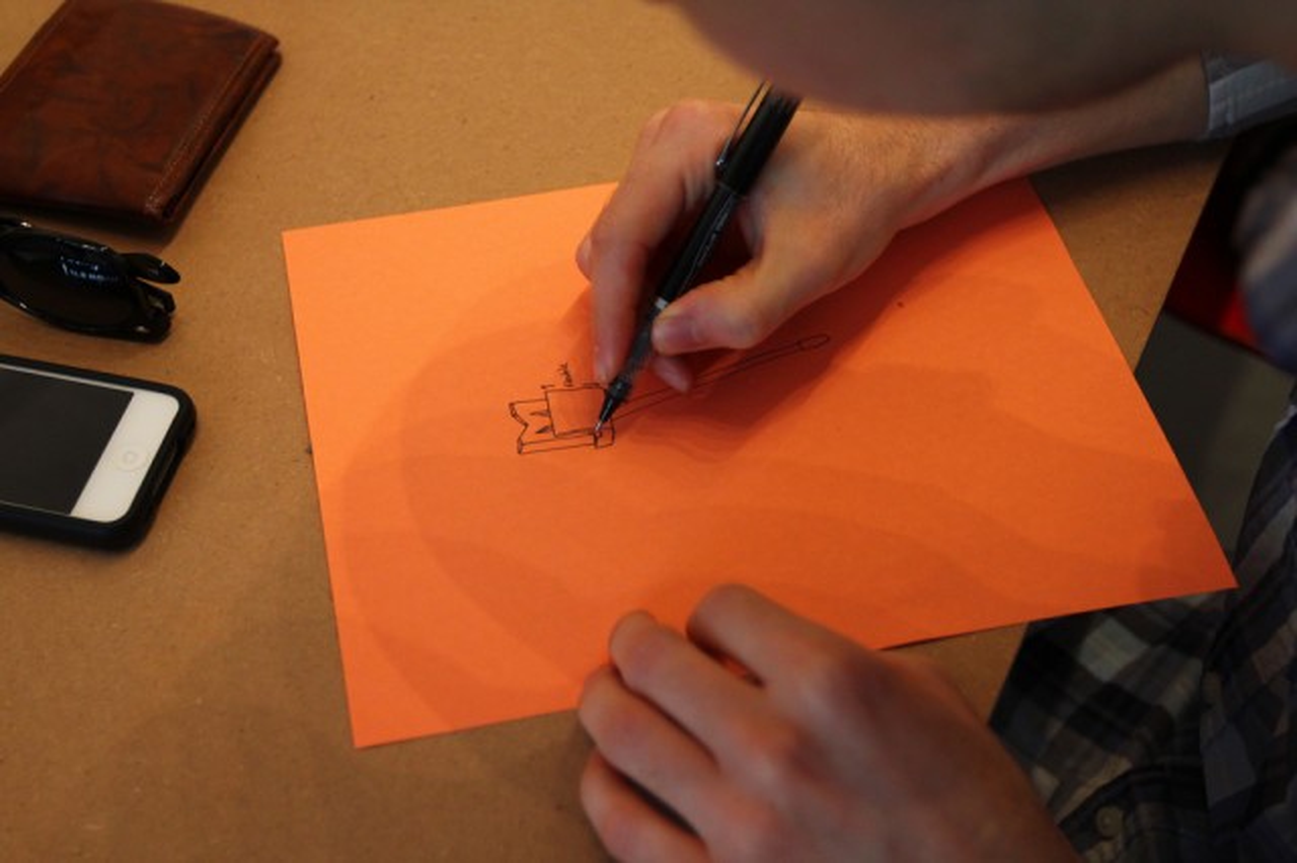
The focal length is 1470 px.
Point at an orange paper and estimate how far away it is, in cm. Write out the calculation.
Pixel: (714, 483)
Edge pixels: (317, 466), (1168, 450)
Size in pixels = √((1168 - 317)² + (466 - 450)²) = 851 px
Real size ≈ 26.9 cm
Depth = focal length · real size / size in pixels = 1470 · 26.9 / 851 = 46.5 cm
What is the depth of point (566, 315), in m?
0.499
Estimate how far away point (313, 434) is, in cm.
46.7
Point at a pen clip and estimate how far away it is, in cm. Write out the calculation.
Pixel: (740, 126)
Edge pixels: (716, 175), (765, 82)
Size in pixels = √((765 - 716)² + (175 - 82)²) = 105 px
Real size ≈ 3.4 cm
Depth = focal length · real size / size in pixels = 1470 · 3.4 / 105 = 47.6 cm
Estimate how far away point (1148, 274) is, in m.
0.516
